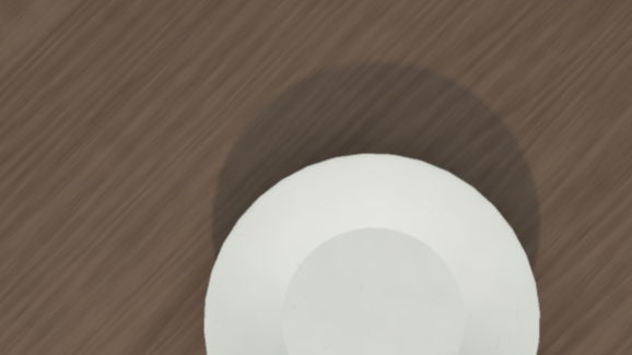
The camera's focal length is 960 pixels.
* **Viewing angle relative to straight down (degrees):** 8
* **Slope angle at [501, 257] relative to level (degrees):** 26
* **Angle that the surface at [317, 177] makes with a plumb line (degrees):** 65
